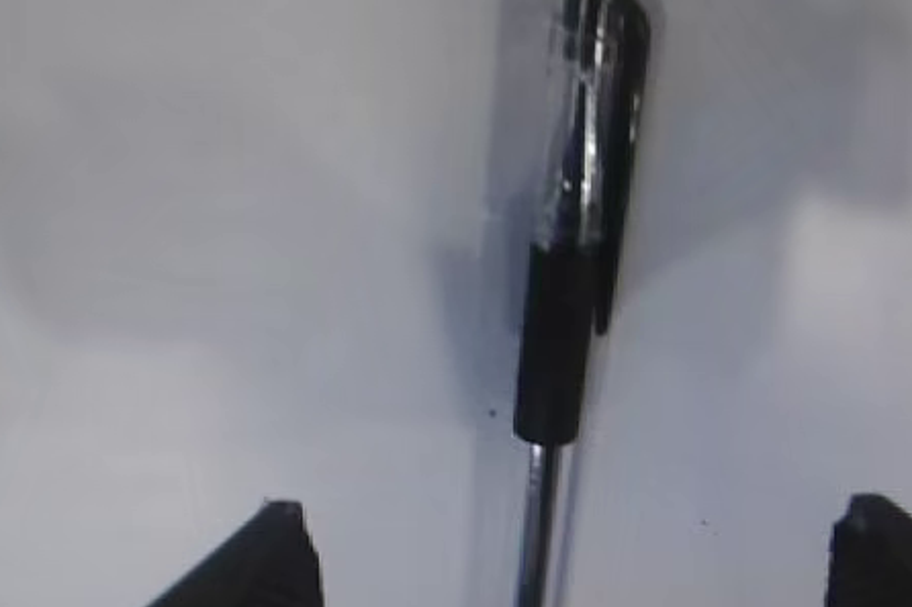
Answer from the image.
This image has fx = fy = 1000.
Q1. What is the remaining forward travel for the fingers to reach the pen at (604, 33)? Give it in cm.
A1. 3.4 cm from the fingertips.

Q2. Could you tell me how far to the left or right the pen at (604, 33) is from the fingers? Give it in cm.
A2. 0.5 cm to the right, approximately.

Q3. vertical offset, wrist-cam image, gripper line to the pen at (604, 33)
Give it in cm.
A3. You need 5.3 cm up.

